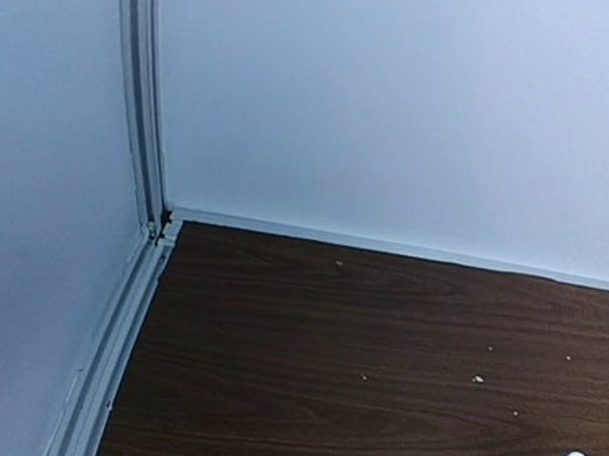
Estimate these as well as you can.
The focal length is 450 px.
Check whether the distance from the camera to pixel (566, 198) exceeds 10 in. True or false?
True
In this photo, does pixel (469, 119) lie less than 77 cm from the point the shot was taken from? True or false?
True
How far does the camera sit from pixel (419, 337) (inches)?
Approx. 18.7 in
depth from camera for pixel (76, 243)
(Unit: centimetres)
Approx. 40.6 cm
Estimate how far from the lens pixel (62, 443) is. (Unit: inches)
Approx. 13.6 in
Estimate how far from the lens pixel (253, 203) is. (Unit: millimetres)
Approx. 588 mm
